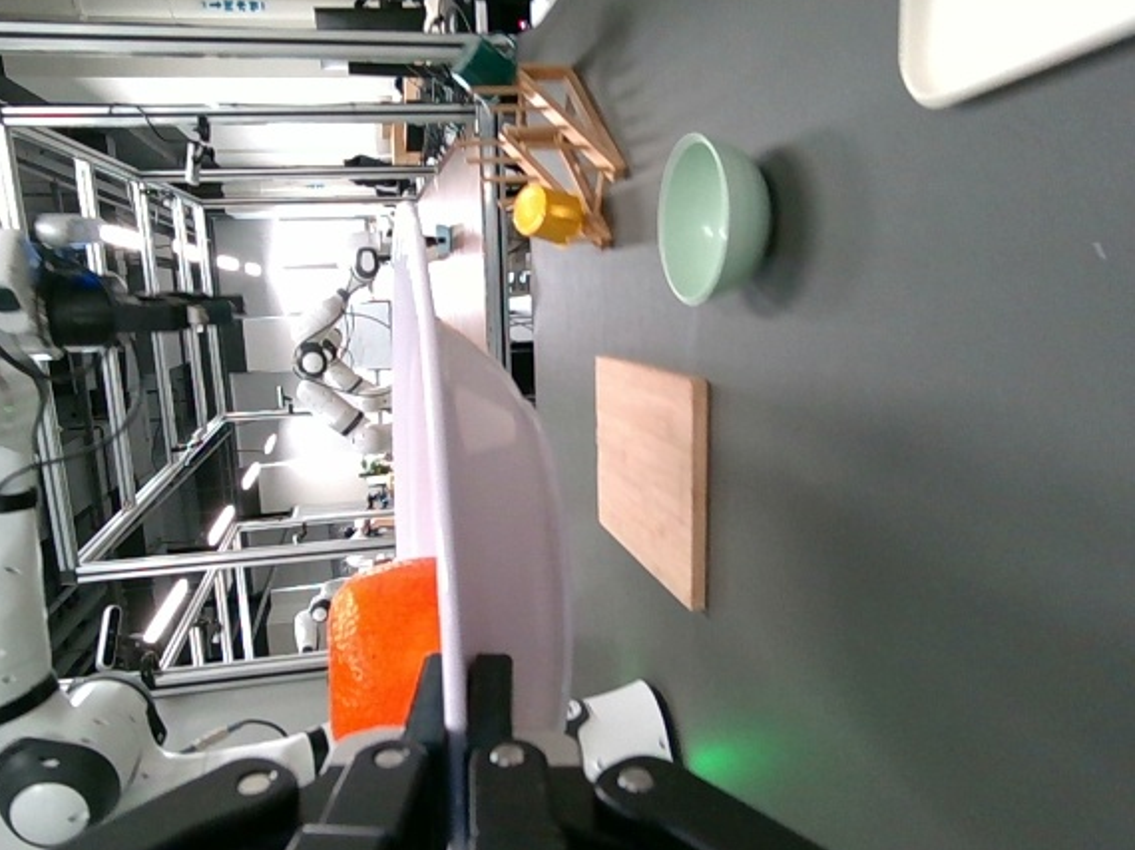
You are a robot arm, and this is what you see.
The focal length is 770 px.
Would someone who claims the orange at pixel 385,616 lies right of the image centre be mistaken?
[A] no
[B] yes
[B]

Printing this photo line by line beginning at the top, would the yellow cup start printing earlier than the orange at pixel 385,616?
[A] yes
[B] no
[A]

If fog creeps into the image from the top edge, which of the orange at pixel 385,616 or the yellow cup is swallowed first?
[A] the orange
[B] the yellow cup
[B]

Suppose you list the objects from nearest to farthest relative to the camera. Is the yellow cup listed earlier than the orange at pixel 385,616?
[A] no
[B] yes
[A]

